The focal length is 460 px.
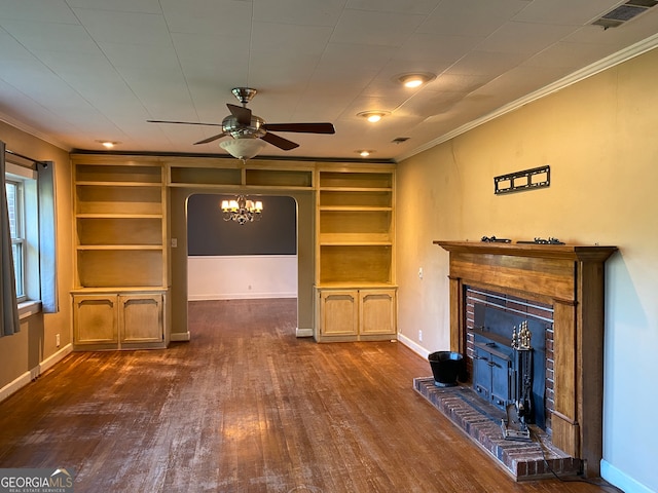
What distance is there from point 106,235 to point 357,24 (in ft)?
16.8

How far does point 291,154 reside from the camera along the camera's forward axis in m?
6.20

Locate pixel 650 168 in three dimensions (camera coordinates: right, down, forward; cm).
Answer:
(173, -42, 245)

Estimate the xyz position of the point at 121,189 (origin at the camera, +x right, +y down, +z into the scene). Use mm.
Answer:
(-2779, -765, 6121)

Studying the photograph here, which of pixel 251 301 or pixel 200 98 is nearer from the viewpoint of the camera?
pixel 200 98

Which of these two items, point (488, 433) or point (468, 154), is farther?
point (468, 154)

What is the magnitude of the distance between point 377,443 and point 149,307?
380cm

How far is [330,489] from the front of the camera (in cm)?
265

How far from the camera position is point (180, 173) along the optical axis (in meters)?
6.26

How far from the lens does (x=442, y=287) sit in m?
4.98

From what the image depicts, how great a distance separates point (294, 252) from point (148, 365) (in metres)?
5.94

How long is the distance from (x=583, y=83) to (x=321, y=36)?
1761mm

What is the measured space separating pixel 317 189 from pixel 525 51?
3988 millimetres

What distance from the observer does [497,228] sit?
13.0ft

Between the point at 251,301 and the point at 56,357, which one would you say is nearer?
the point at 56,357

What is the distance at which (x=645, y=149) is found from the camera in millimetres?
2482

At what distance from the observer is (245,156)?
11.0ft

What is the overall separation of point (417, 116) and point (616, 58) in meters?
1.69

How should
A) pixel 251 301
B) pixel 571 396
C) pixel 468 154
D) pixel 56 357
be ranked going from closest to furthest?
pixel 571 396 < pixel 468 154 < pixel 56 357 < pixel 251 301

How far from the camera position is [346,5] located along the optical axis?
80.9 inches

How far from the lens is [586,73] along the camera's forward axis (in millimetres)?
2863

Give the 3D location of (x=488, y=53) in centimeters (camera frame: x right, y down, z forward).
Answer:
(92, -111, 263)

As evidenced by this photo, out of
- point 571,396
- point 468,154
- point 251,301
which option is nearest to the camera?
point 571,396
